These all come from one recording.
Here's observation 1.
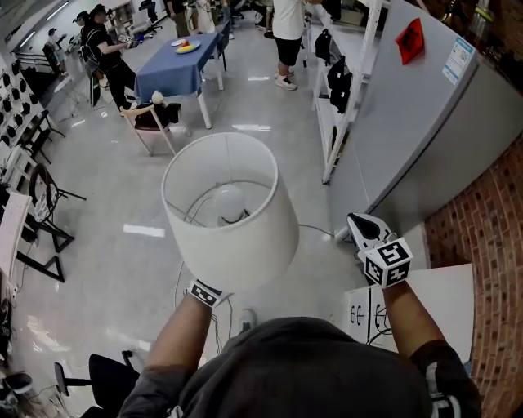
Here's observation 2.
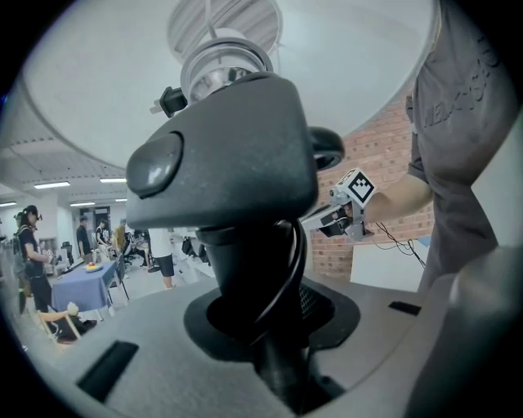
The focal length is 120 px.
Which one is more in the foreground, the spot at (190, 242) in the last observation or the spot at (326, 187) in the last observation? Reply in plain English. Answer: Comparing the spot at (190, 242) in the last observation with the spot at (326, 187) in the last observation, the nearer to the camera is the spot at (326, 187) in the last observation.
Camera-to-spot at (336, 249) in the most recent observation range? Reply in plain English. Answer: Measured from the camera, the spot at (336, 249) in the most recent observation is 101.1 cm away.
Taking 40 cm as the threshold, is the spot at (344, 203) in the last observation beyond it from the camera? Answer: No.
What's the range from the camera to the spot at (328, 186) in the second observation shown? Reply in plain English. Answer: The spot at (328, 186) in the second observation shown appears at a camera distance of 103.6 cm.
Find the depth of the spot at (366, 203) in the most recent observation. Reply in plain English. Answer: Along the camera's viewing axis, the spot at (366, 203) in the most recent observation is 22.4 cm out.
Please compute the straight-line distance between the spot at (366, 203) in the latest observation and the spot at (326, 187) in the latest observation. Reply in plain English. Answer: The segment joining the spot at (366, 203) in the latest observation and the spot at (326, 187) in the latest observation has a length of 90.6 cm.
